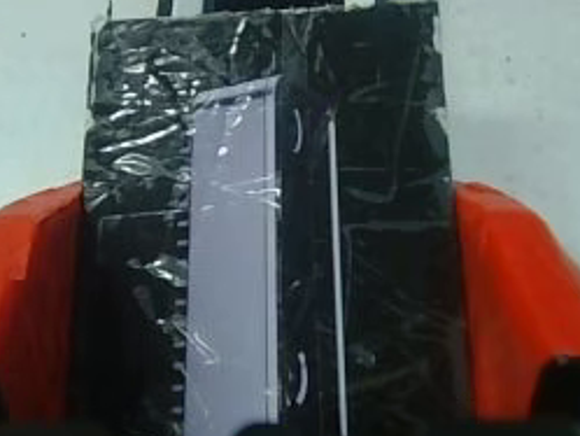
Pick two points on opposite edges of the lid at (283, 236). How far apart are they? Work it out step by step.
True size ≈ 5.8 cm
Endpoints: (87, 252), (452, 224)
Size in pixels = √((452 - 87)² + (252 - 224)²) = 366 px
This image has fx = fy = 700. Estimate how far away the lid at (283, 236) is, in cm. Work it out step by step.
Depth = focal length · true size / size in pixels = 700 · 5.8 / 366 = 11.1 cm
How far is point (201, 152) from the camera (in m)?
0.116
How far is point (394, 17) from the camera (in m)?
0.121
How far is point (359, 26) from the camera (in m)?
0.121
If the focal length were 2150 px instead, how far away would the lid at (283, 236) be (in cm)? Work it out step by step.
Depth = focal length · true size / size in pixels = 2150 · 5.8 / 366 = 34.1 cm
